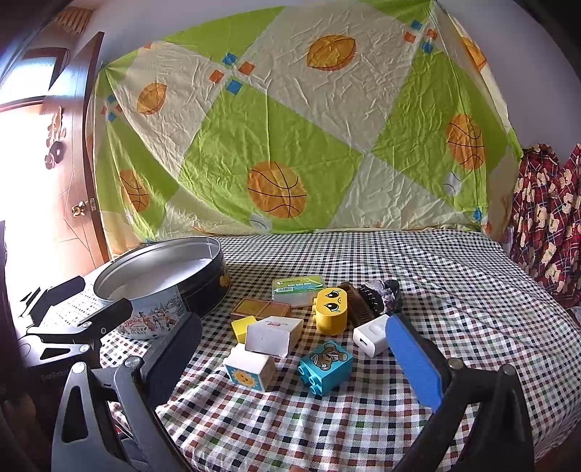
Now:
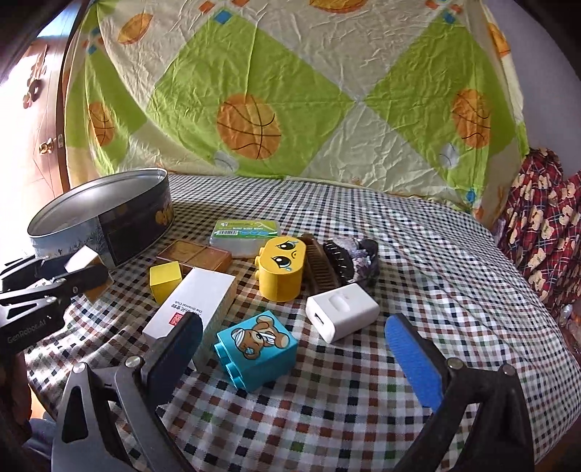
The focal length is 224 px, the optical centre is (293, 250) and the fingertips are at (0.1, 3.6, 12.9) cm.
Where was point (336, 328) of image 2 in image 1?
[376, 346]
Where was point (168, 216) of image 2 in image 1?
[227, 279]
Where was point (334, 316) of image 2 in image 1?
[374, 338]
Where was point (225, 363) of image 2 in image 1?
[308, 377]
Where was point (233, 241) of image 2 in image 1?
[290, 296]
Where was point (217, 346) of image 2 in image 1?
[301, 367]
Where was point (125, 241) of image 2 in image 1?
[200, 304]
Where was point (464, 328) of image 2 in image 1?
[473, 332]
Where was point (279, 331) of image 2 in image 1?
[340, 351]
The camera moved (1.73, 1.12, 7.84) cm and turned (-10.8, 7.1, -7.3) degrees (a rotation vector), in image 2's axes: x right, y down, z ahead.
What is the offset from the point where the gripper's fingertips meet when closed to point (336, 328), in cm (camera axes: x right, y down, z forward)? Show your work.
Match in image 1: (376, 346)
Lens distortion: too large to triangulate
Estimated depth ≈ 14.6 cm
Right of the camera ≈ 3.0 cm
Down from the camera ≈ 5.4 cm
From the fingertips = (right, down, depth) - fingertips = (3.0, 5.4, 14.6) - (0.1, 3.6, 12.9) = (2.9, 1.8, 1.7) cm
Between the fingers? no
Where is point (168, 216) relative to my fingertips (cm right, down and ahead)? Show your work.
Match in image 1: (227, 279)
Lens distortion: too large to triangulate
Estimated depth ≈ 27.7 cm
Right of the camera ≈ -17.6 cm
Down from the camera ≈ -4.7 cm
From the fingertips = (right, down, depth) - fingertips = (-17.6, -4.7, 27.7) - (0.1, 3.6, 12.9) = (-17.7, -8.3, 14.8) cm
Between the fingers? no
